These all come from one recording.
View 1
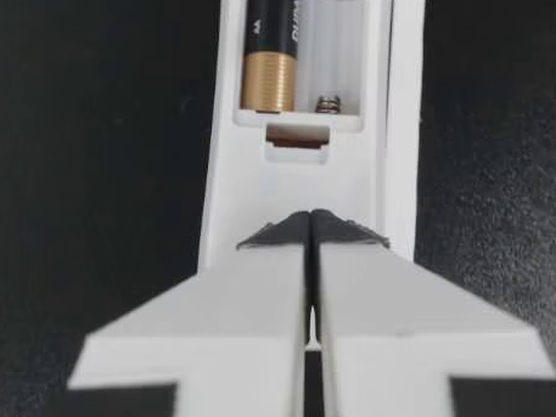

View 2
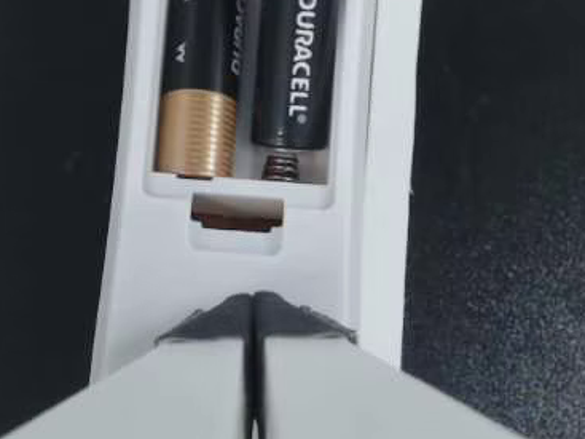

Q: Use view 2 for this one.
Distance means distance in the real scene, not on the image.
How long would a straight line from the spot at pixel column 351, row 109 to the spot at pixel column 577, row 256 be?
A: Roughly 6.2 cm.
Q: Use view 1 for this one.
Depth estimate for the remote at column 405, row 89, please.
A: Roughly 20.9 cm.
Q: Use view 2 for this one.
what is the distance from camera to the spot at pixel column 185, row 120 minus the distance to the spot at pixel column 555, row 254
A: Roughly -4.0 cm.
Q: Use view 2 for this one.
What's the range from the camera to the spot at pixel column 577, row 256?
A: Roughly 20.3 cm.
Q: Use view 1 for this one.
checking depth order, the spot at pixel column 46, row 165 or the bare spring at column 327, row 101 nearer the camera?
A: The bare spring at column 327, row 101.
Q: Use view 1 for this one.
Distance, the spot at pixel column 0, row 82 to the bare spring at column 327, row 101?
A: Roughly 9.9 cm.
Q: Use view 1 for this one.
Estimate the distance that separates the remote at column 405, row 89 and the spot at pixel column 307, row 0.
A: Roughly 3.6 cm.
